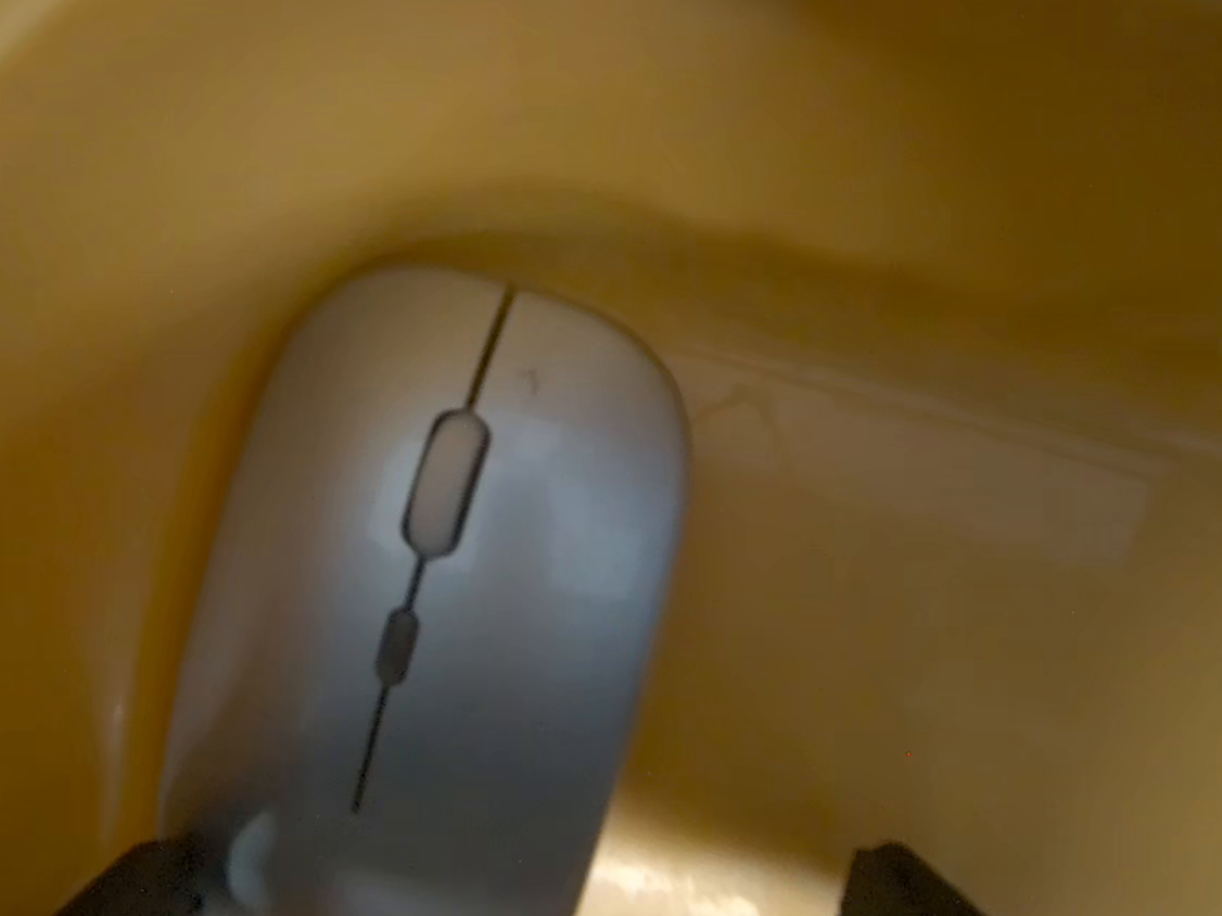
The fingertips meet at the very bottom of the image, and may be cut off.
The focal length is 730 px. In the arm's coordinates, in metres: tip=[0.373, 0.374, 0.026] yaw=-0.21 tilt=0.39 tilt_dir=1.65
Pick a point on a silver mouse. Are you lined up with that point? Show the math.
Silver mouse: at (430, 602)
Spot straight below the gripper: (532, 882)
Error right in the image: about -0.010 m
Error up in the image: about 0.038 m
Image right, in the arm's axes = (cos(yaw), sin(yaw)) = (cos(-0.21), sin(-0.21)) = (0.978, -0.208)
Image up, in the arm's axes = (-sin(yaw), cos(yaw)) = (0.208, 0.978)
Move = error right * image right + error up * image up = -0.010 * (0.978, -0.208) + 0.038 * (0.208, 0.978) = (-0.002, 0.039) m
Target = tip + move = (0.373, 0.374) + (-0.002, 0.039) = (0.371, 0.413) m
Length of the move = sqrt((-0.002)^2 + 0.039^2) = 0.039 m
Lined up (within 0.02 m)? 0.039 >= 0.02, so no
